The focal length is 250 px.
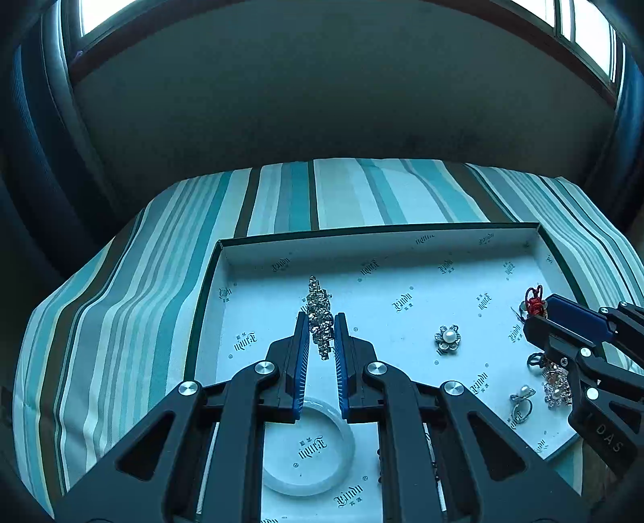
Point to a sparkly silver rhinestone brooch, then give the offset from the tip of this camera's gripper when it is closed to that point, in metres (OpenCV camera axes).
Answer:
(319, 318), offset (-0.001, -0.006, -0.010)

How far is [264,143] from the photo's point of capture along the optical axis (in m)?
0.550

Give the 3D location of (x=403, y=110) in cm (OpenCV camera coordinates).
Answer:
(19.8, -36.8, 49.9)

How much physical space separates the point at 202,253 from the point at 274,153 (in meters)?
0.412

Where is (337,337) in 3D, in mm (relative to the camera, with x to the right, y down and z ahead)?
(6, 32, 99)

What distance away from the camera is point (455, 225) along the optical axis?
0.197 m

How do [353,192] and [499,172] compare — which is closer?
[353,192]

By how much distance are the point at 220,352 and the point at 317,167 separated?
0.939ft

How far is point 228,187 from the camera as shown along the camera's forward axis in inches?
13.56

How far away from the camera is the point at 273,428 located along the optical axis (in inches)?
5.23

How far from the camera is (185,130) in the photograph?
48.4 centimetres

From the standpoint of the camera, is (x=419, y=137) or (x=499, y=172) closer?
(x=499, y=172)

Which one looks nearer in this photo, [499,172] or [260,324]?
[260,324]

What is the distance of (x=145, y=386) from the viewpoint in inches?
5.78

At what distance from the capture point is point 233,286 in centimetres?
20.7

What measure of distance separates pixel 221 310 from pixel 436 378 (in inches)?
6.82

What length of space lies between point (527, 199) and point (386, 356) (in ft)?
1.249

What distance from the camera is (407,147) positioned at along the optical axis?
1.911 feet

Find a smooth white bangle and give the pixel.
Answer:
[307, 486]

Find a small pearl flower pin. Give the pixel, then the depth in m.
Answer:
(447,338), 0.159 m
